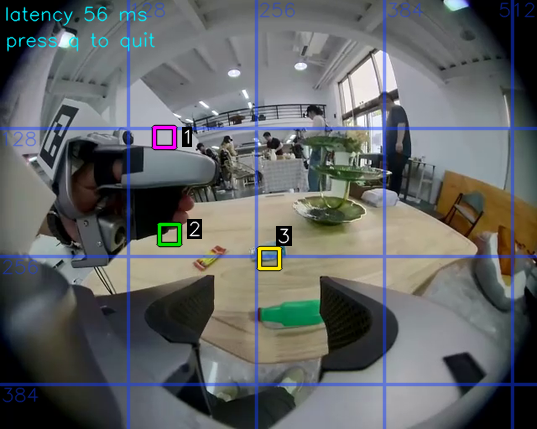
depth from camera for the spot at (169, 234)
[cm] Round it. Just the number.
42
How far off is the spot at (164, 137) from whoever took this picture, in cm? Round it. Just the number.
244
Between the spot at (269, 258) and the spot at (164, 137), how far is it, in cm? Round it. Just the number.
403
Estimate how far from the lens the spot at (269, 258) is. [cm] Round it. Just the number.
27
